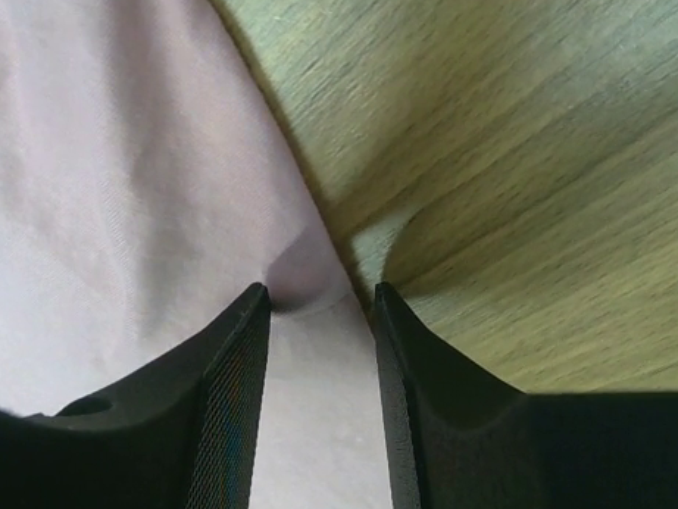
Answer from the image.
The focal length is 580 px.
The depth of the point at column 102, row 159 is 14.7 cm.
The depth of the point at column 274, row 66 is 12.2 cm.
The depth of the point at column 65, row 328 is 18.8 cm.
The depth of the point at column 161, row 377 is 8.9 cm.
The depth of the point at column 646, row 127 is 11.0 cm.
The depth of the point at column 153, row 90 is 13.1 cm.
